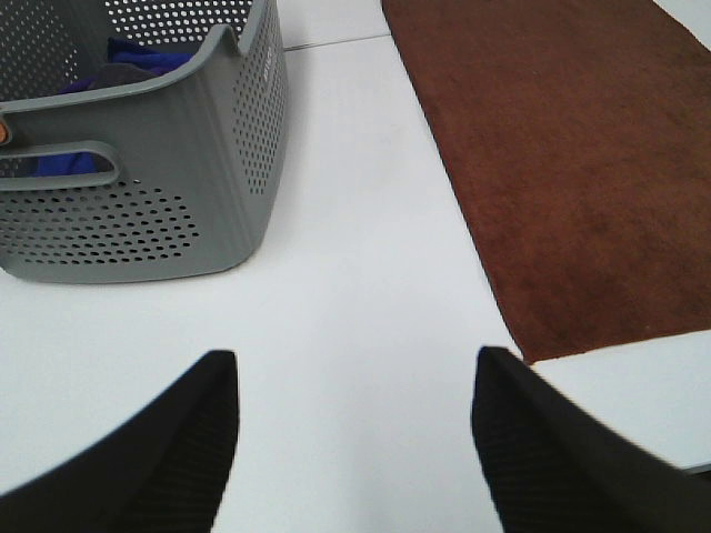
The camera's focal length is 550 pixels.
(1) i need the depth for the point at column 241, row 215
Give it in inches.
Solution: About 16.9 inches.
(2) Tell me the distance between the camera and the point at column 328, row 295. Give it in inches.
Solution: About 17.4 inches.
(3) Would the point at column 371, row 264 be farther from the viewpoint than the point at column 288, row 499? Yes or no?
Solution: Yes.
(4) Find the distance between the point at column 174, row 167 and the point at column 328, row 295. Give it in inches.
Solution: About 6.1 inches.
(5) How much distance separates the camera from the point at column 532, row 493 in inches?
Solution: About 3.5 inches.
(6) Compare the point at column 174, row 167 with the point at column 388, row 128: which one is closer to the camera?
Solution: The point at column 174, row 167.
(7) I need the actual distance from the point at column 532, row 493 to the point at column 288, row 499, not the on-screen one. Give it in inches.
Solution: About 11.4 inches.
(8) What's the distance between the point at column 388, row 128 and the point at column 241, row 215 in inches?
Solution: About 8.6 inches.
